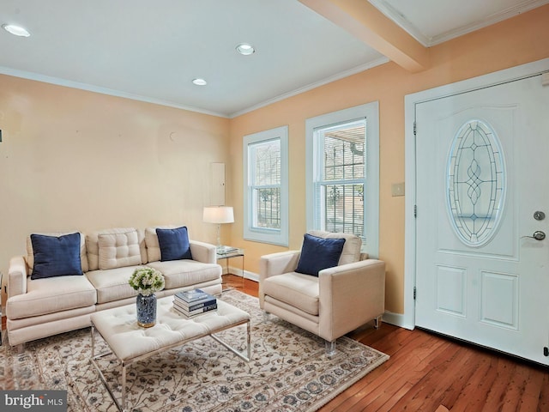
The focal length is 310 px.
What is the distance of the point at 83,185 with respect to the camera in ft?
12.1

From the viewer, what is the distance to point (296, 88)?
388 cm

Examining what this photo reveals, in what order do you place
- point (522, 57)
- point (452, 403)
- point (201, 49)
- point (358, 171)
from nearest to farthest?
point (452, 403), point (522, 57), point (201, 49), point (358, 171)

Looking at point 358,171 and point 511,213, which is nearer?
point 511,213

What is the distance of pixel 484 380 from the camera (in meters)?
2.09

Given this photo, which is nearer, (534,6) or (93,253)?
(534,6)

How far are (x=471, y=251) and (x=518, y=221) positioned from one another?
1.34ft

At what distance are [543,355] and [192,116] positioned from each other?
4.67 meters

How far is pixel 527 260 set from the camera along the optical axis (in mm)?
2264

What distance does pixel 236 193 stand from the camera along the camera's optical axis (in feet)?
16.4

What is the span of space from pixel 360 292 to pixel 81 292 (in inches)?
95.8

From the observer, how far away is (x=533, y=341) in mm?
2244

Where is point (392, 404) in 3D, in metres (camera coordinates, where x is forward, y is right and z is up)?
(1.86, 0.71, -1.20)

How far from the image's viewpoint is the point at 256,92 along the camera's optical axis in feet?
13.1

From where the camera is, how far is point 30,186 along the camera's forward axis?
10.9 ft

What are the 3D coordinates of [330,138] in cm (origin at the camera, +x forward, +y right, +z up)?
(363, 66, 80)

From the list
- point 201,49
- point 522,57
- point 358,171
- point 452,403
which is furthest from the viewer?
point 358,171

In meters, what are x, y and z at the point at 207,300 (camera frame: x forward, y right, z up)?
(2.34, -0.51, -0.72)

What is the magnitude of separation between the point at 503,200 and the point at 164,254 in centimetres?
348

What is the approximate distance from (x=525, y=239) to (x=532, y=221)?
140mm

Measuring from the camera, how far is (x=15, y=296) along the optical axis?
2.47m

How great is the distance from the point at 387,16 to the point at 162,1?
161cm

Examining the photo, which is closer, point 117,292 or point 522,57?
point 522,57
